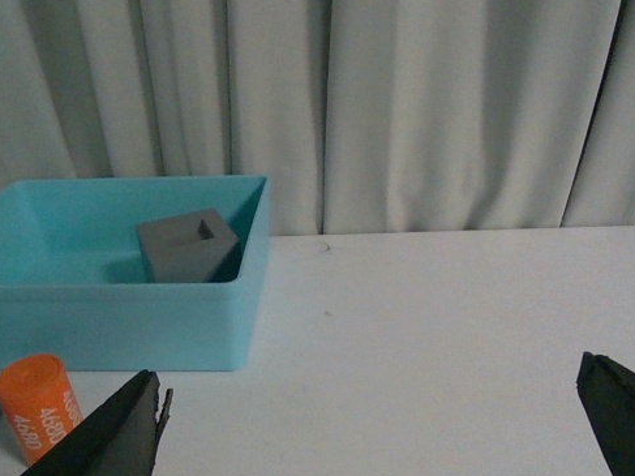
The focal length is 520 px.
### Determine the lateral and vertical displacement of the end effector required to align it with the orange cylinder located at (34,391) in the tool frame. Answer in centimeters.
Go 19.7 cm to the left and 19.0 cm down.

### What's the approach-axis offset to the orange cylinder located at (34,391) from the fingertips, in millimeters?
187 mm in the pointing direction.

